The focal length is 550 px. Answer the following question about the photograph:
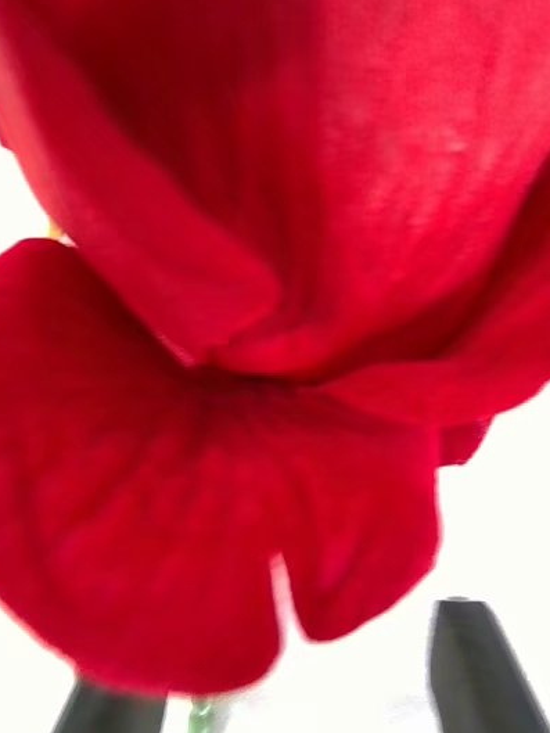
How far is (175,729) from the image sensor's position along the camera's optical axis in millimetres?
118

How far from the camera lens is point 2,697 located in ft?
0.417

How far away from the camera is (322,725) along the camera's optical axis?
11.0cm

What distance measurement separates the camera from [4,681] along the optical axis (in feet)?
0.412

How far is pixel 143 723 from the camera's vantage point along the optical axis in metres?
0.074

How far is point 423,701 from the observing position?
104 millimetres

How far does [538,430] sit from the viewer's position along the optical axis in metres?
0.088

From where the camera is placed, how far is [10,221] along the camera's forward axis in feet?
0.322

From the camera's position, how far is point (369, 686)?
0.347 ft

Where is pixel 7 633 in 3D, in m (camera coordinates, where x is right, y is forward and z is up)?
(-0.059, 0.122, -0.059)
